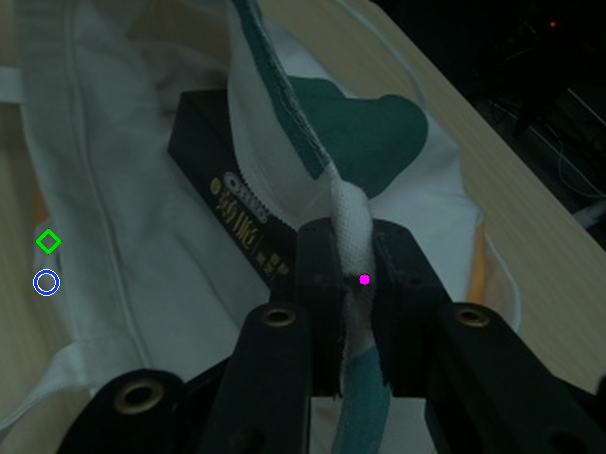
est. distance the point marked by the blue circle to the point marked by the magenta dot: 18.3 cm.
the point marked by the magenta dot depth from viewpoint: 9.5 cm.
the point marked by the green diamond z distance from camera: 21.5 cm.
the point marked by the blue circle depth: 20.8 cm.
